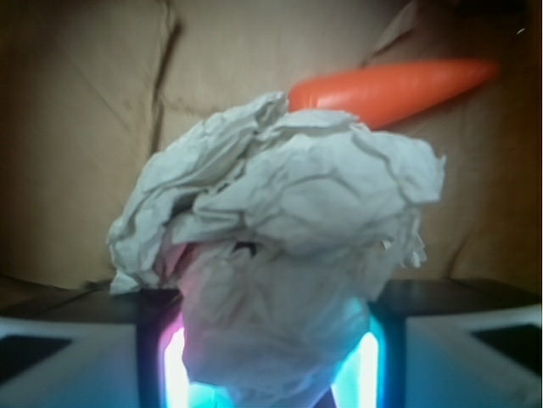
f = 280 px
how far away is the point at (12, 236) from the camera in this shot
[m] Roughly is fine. About 0.13 metres from the camera.
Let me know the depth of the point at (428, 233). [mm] 137 millimetres.
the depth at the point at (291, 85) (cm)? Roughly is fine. Close to 13 centimetres.
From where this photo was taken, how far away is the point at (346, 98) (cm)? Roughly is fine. 11 centimetres.
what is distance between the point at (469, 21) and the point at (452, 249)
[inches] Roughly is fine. Close to 5 inches.
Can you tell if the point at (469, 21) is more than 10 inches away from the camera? No
